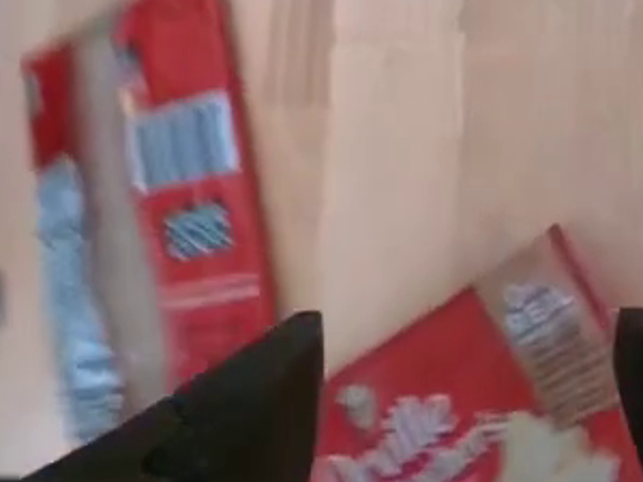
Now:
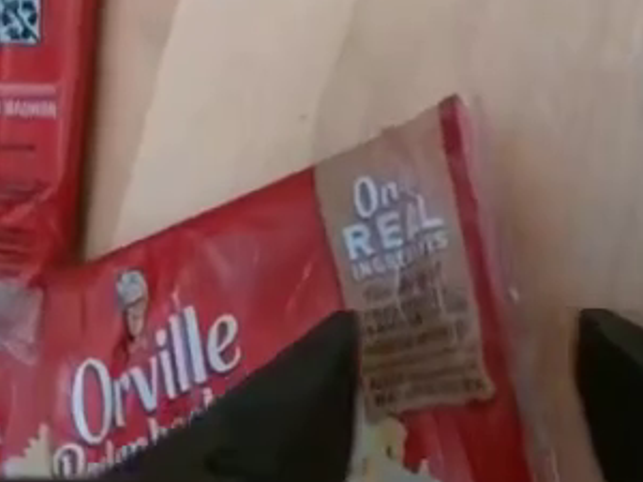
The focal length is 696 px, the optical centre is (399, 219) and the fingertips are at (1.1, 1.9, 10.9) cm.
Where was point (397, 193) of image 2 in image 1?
[535, 289]
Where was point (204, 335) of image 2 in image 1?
[422, 412]
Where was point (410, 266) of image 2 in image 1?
[556, 331]
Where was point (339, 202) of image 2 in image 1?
[497, 304]
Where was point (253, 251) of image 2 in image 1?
[444, 348]
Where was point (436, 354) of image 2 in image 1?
[588, 380]
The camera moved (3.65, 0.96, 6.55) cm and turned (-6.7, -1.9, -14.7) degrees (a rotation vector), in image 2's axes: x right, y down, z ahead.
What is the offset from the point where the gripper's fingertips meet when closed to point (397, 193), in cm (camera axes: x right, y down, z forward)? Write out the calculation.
Same point in image 1: (535, 289)
Lens distortion: small
Without the rotation = (535, 289) rotated by (6.7, 1.9, 14.7) degrees = (546, 244)
Disparity in x = 546 - 397 = 149 px
Pixels from centre = 546 - 399 = 147 px
Depth = (focal length * move right - pixels from centre * move ahead) / disparity = (696 * 3.65 - 147 * 6.55) / 149 = (2540.4 - 962.85) / 149 = 1577.55 / 149 = 10.6 cm
Right of the camera = (x - centre x) * depth / focal length = (397 - 399) * 10.6 / 696 = 0.0 cm
Down from the camera = (y - centre y) * depth / focal length = (193 - 219) * 10.6 / 696 = -0.4 cm
From the fingertips = (right, down, depth) - fingertips = (0.0, -0.4, 10.6) - (1.1, 1.9, 10.9) = (-1.1, -2.3, -0.3) cm
Is that point where the fingertips would close? no
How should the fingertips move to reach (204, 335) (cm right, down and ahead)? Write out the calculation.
Same point in image 1: (422, 412)
Lens distortion: small
Without the rotation = (422, 412) rotated by (6.7, 1.9, 14.7) degrees = (406, 330)
Disparity in x = 406 - 204 = 202 px
Pixels from centre = 406 - 399 = 7 px
Depth = (focal length * move right - pixels from centre * move ahead) / disparity = (696 * 3.65 - 7 * 6.55) / 202 = (2540.4 - 45.85) / 202 = 2494.55 / 202 = 12.3 cm
Right of the camera = (x - centre x) * depth / focal length = (204 - 399) * 12.3 / 696 = -3.4 cm
Down from the camera = (y - centre y) * depth / focal length = (335 - 219) * 12.3 / 696 = 2.1 cm
From the fingertips = (right, down, depth) - fingertips = (-3.4, 2.1, 12.3) - (1.1, 1.9, 10.9) = (-4.5, 0.2, 1.4) cm
Is that point where the fingertips would close? maybe
